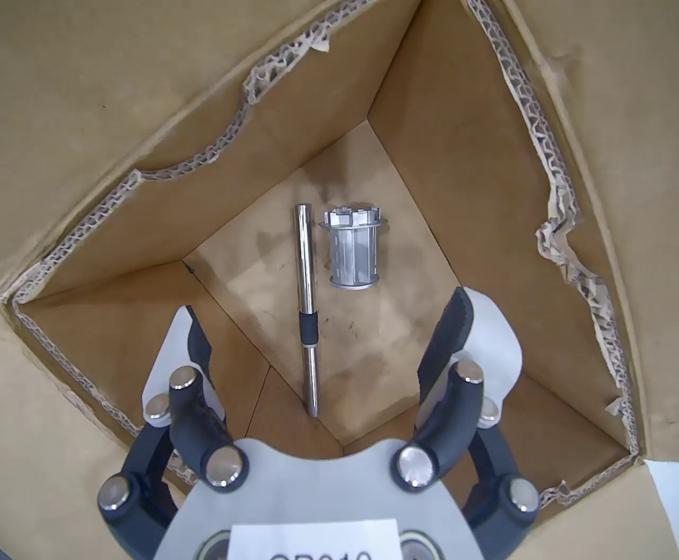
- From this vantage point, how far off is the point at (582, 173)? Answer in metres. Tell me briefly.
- Maybe 0.093 m.
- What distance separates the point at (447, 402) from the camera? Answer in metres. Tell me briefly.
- I'd estimate 0.069 m.
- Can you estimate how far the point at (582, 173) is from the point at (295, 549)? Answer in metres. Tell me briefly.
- Somewhere around 0.150 m.
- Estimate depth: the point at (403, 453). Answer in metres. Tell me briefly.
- Somewhere near 0.059 m.
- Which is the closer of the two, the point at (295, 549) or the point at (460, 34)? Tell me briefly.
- The point at (295, 549) is in front.
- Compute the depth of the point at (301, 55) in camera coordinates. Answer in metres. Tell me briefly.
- 0.087 m.
